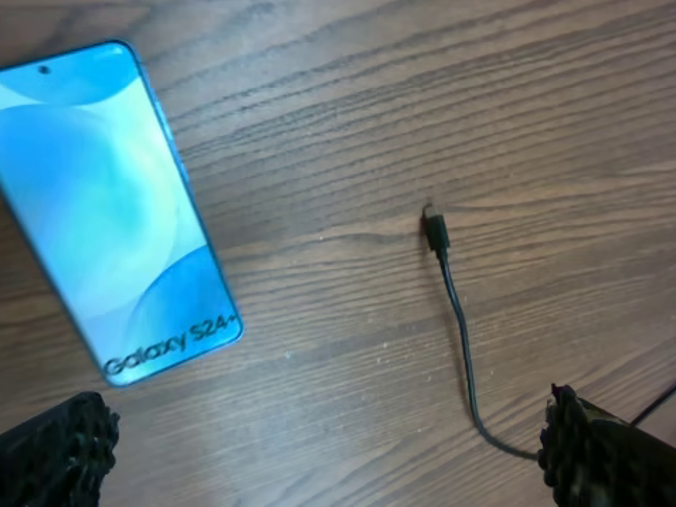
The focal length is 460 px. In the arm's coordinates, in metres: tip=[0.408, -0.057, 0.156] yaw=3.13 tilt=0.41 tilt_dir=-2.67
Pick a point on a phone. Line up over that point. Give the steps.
Phone: at (58, 112)
Where the gripper would land: (220, 237)
Error right in the picture ≈ -0.067 m
Error up in the picture ≈ 0.063 m
Picture right, in the arm's axes = (cos(yaw), sin(yaw)) = (cos(3.13), sin(3.13)) = (-1.000, 0.012)
Picture up, in the arm's axes = (-sin(yaw), cos(yaw)) = (-0.012, -1.000)
Move = error right × picture right + error up × picture up = -0.067 × (-1.000, 0.012) + 0.063 × (-0.012, -1.000) = (0.066, -0.064) m
Target = tip + move = (0.408, -0.057) + (0.066, -0.064) = (0.474, -0.121) m
Distance to move = √(0.066² + (-0.064)²) = 0.092 m
Already lined up (within 0.02 m)? 0.092 ≥ 0.02, so no
